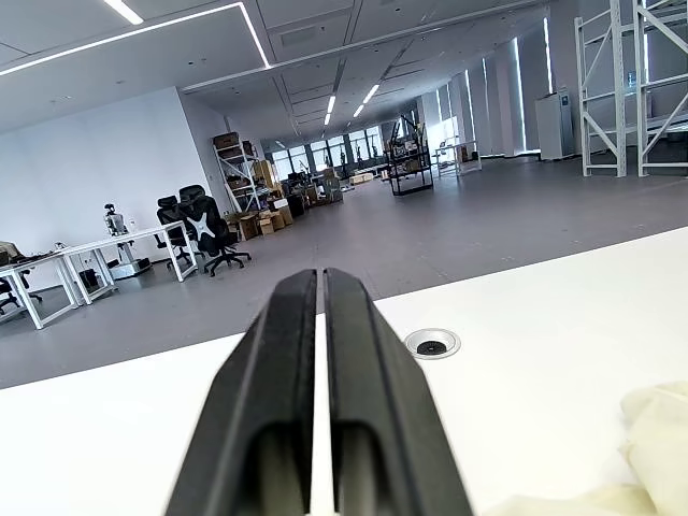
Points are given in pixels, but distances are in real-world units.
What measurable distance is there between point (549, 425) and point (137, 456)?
0.382 meters

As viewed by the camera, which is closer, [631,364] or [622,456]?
[622,456]

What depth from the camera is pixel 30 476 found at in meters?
0.328

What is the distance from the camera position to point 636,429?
0.227 m

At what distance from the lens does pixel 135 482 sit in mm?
297

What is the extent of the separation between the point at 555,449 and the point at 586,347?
14.8 cm

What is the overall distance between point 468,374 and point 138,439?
0.358m

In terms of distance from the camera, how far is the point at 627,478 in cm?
19.8

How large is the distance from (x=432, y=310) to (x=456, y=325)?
5.7cm

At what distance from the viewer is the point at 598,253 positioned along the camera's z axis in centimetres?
54.3

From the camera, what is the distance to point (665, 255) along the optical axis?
0.479 meters

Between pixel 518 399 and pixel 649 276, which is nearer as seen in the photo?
pixel 518 399

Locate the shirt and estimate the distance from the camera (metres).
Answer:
[655,431], 0.219 metres

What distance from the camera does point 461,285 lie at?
54.3 centimetres

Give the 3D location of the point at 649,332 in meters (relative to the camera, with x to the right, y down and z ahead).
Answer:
(0.312, 0.060, 0.333)

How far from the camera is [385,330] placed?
0.070 m

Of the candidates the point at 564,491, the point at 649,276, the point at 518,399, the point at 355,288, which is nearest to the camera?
the point at 355,288

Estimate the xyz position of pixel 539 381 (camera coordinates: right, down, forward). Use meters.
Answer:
(0.179, 0.099, 0.302)
